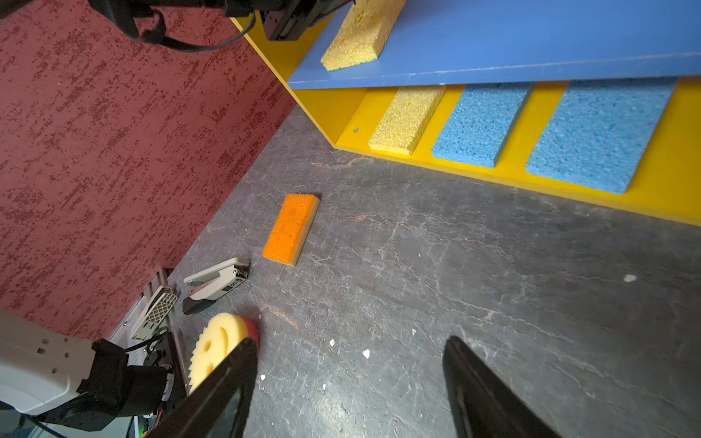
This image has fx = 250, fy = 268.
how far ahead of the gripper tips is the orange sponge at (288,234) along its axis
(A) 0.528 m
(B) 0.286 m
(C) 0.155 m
(B) 0.286 m
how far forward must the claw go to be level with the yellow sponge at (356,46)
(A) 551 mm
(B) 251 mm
(B) 251 mm
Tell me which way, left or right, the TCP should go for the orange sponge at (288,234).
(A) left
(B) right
(A) left
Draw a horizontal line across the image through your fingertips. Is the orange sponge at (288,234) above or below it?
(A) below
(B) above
(B) above
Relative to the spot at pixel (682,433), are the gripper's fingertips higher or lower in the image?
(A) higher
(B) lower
(A) higher
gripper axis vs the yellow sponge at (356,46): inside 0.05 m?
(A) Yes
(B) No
(B) No
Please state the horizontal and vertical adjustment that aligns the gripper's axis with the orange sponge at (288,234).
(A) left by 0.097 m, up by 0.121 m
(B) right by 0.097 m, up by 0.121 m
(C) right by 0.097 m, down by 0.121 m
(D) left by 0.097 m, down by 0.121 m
(D) left by 0.097 m, down by 0.121 m
